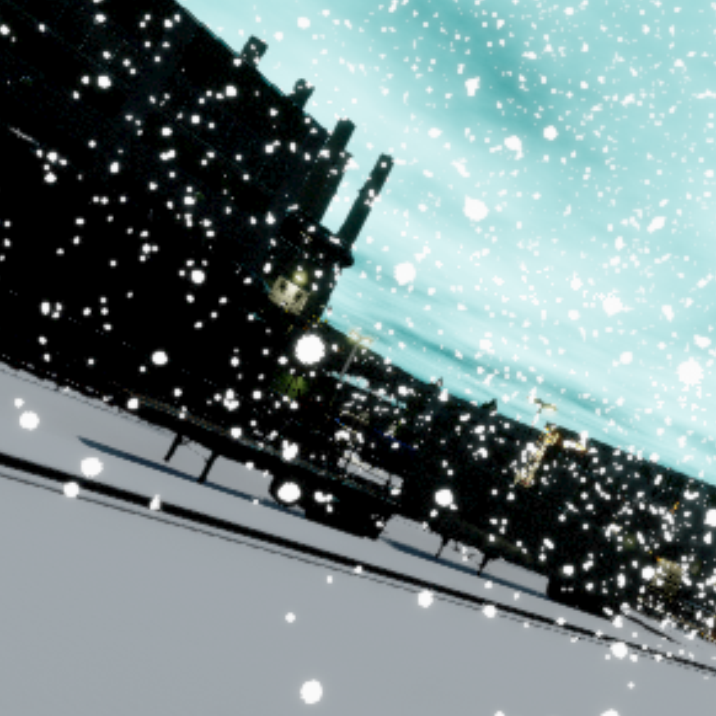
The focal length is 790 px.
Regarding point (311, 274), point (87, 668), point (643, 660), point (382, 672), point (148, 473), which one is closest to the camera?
point (87, 668)

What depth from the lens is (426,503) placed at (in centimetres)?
2849

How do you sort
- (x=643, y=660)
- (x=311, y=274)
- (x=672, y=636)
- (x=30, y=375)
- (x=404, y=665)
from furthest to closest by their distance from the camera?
(x=311, y=274)
(x=672, y=636)
(x=643, y=660)
(x=30, y=375)
(x=404, y=665)

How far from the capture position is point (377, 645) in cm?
1350

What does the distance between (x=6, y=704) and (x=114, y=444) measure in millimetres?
15915

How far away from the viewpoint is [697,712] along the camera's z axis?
22.7 metres

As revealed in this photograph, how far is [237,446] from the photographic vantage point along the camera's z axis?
2181 cm

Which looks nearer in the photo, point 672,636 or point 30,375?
point 30,375

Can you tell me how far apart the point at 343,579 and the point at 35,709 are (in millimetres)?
11320

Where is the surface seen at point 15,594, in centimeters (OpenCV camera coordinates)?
(-357, 250, 887)

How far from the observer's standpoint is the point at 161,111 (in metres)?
33.6

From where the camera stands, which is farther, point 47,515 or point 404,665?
point 404,665

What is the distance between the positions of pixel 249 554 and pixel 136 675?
299 inches

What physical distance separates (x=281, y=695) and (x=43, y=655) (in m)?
2.88

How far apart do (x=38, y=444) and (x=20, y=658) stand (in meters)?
8.43

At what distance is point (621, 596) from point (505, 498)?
1160 cm

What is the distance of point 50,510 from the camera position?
1250 centimetres

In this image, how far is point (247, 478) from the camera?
27039 mm

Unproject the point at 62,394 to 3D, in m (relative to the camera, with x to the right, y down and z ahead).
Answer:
(-8.45, 1.04, 24.04)

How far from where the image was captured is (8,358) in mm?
25883

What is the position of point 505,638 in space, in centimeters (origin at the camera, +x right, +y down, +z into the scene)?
(382, 708, 1983)

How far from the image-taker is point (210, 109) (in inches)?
1380

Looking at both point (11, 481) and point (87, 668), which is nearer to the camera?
point (87, 668)
